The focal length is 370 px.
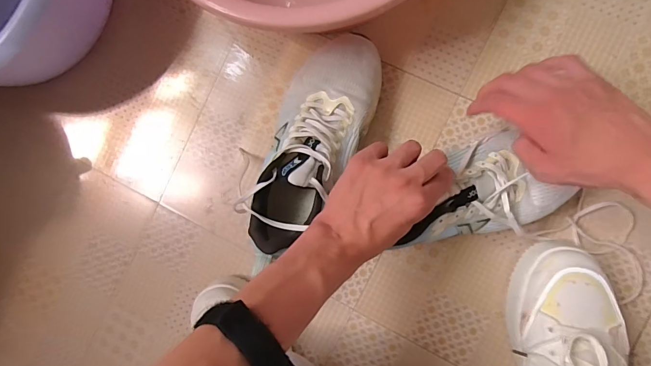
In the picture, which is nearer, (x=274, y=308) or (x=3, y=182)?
(x=274, y=308)

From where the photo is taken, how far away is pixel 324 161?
39.1 cm

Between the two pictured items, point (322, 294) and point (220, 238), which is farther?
point (220, 238)

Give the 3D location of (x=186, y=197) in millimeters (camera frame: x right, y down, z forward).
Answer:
(-187, 19, 503)

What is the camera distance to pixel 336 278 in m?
0.310

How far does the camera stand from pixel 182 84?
0.504m

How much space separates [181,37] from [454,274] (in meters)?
0.474

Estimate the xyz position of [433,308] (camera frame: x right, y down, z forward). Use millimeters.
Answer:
(132, 153, 462)

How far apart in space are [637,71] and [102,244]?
70.2cm

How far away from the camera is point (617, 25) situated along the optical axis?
0.421 metres

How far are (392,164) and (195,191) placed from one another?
0.962 ft

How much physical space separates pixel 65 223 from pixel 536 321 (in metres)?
0.611

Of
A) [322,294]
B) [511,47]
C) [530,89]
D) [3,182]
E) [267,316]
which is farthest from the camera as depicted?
[3,182]

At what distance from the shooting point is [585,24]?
0.427m

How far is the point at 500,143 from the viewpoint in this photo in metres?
0.391

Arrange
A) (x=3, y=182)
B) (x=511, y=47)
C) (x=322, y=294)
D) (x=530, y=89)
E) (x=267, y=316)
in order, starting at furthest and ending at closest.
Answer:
(x=3, y=182)
(x=511, y=47)
(x=530, y=89)
(x=322, y=294)
(x=267, y=316)

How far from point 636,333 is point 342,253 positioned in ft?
1.206

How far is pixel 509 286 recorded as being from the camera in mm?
444

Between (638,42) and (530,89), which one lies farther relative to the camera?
(638,42)

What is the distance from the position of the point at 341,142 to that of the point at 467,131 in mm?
160

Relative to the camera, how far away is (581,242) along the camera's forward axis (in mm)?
439

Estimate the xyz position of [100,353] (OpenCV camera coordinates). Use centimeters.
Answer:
(-30.7, 23.2, 51.9)

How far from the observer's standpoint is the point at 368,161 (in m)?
0.333
